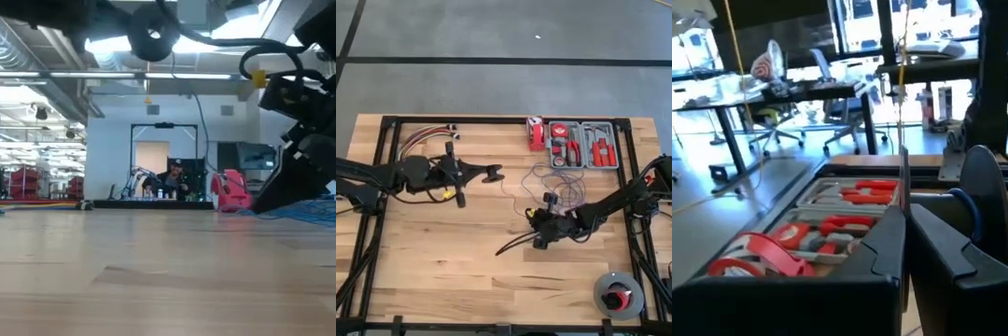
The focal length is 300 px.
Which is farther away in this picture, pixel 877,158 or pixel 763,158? pixel 763,158
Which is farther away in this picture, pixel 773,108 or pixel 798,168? pixel 773,108
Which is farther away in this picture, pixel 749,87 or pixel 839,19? pixel 839,19
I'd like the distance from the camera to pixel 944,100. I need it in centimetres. 341 centimetres
